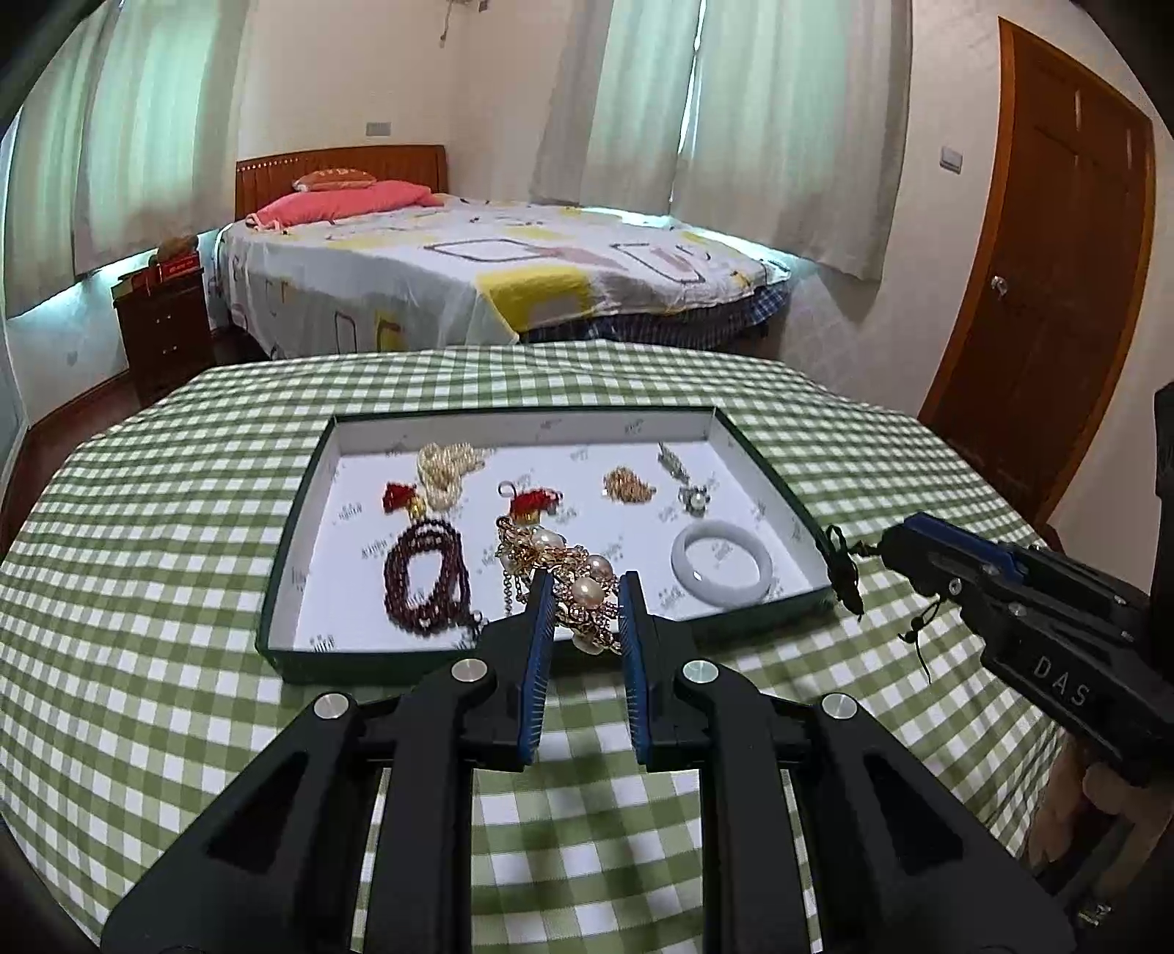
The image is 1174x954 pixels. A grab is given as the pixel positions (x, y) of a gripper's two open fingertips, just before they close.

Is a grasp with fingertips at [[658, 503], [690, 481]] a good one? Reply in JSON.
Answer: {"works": false, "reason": "slips"}

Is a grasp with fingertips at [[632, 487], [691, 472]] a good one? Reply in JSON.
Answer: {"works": false, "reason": "misses"}

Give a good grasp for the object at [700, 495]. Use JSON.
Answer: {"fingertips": [[666, 517], [717, 492]]}

